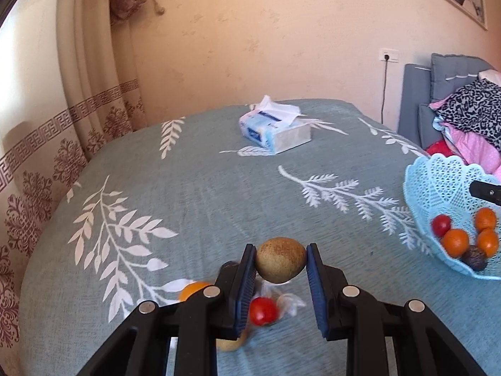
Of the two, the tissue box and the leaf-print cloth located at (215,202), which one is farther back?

tissue box

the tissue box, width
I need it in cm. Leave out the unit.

6.5

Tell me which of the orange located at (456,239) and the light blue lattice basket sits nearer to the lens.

orange

